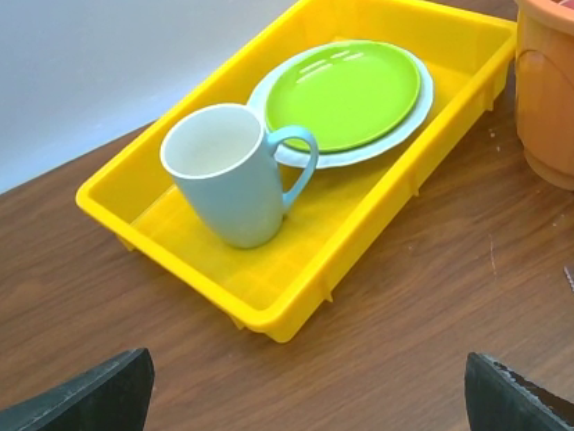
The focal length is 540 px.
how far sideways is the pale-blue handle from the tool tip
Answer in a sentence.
The sideways correction needed to align the end effector with the pale-blue handle is 0.024 meters left.
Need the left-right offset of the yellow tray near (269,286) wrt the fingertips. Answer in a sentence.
The lateral move that lines the hand up with the yellow tray is 0.046 meters left.
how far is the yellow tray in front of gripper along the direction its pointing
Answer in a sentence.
The yellow tray lies ahead of the gripper tips, along the gripper axis, by 0.216 meters.
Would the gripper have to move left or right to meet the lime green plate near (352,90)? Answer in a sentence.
Relative to my fingers, the lime green plate is on my right.
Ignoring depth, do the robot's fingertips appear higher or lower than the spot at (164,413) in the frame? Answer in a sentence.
The robot's fingertips are higher in the frame.
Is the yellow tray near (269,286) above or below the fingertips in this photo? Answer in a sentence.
In the photo, the yellow tray near (269,286) is above the fingertips.
